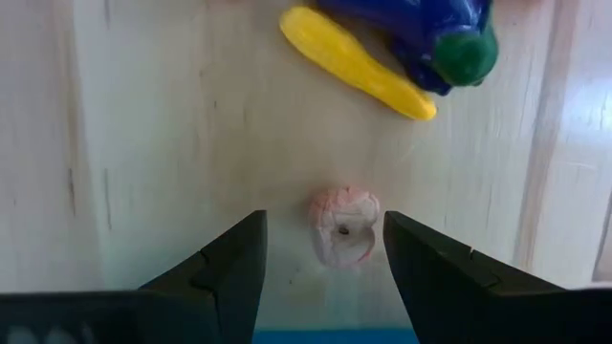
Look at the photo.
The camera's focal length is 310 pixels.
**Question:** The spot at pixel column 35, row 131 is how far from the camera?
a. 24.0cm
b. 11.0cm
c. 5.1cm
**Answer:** b

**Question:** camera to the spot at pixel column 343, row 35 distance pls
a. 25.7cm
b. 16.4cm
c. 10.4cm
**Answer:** c

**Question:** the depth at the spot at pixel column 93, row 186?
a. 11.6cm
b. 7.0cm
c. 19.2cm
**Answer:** a

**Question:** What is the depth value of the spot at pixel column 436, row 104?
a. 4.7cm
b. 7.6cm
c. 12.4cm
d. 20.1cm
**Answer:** c

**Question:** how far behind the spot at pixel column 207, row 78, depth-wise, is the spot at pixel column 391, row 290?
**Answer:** 2.5cm.

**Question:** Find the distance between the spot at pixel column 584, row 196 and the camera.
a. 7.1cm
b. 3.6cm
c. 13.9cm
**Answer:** c

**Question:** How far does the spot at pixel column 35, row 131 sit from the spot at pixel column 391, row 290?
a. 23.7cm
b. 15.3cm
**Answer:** b

